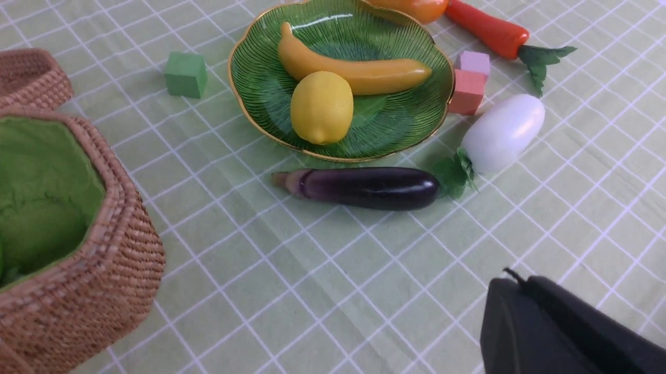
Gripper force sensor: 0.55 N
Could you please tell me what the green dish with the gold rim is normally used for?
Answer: Holding or serving food
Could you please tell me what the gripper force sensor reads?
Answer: 0.55 N
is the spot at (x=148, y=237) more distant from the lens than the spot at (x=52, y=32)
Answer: Nope.
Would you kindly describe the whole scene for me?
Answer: A green dish with a gold rim holds a yellow banana and a lemon on a pale surface marked with a grid. Around it are a dark purple eggplant, a white vegetable with green leaves, an orange-red carrot and a few small colored blocks. Woven baskets are on the left, and part of a dark gripper shows at the lower right.
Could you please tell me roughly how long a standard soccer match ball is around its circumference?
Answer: A standard size 5 soccer ball is about 68 to 70 centimeters around.
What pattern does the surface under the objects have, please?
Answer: A grid of pale lines
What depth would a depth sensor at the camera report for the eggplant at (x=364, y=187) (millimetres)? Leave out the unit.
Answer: 436
